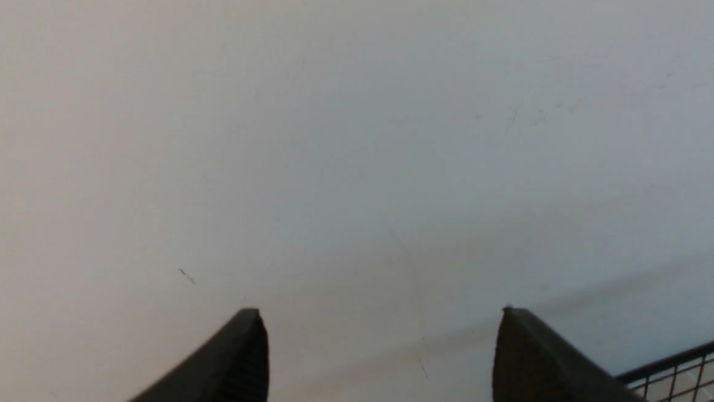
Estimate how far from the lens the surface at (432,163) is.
Estimated at 310 millimetres.
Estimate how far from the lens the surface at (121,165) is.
Estimated at 263 millimetres.
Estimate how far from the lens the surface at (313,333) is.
Estimated at 353 millimetres.
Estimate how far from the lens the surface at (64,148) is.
Estimated at 252 millimetres.
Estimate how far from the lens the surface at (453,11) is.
Estimated at 267 millimetres.
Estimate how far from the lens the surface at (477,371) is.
Estimated at 416 millimetres.
